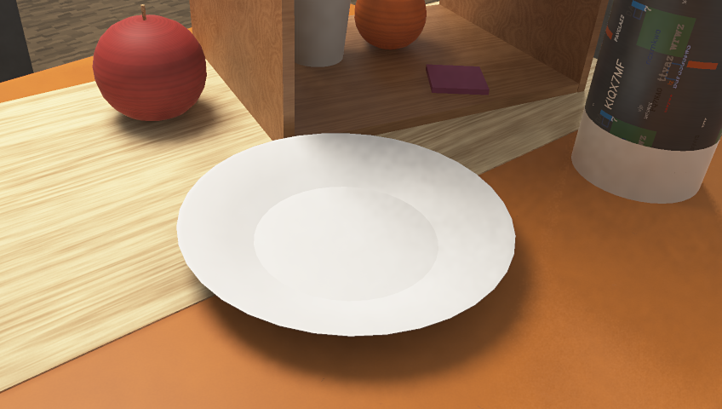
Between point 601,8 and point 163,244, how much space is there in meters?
0.386

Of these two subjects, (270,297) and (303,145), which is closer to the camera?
(270,297)

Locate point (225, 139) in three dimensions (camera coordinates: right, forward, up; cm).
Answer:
(-9.7, 47.4, 4.6)

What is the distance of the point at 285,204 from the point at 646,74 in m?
0.230

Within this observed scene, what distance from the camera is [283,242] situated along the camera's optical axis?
1.229 feet

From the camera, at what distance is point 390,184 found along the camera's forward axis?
0.424 m

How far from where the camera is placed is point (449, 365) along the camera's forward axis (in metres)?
0.314

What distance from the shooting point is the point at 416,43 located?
62.3cm

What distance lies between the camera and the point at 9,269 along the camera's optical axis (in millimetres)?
350

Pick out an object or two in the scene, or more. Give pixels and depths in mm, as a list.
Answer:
- plate (346, 234): 384 mm
- tile (456, 79): 549 mm

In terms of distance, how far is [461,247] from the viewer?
37.1cm

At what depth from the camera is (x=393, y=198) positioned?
0.416 metres

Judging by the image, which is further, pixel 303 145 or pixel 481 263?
pixel 303 145

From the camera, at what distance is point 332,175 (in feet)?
1.404

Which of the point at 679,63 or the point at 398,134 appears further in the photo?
the point at 398,134

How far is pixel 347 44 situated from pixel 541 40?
0.174 meters

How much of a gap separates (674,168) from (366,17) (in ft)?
0.930

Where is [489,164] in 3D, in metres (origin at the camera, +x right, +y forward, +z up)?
(0.090, 0.465, 0.028)
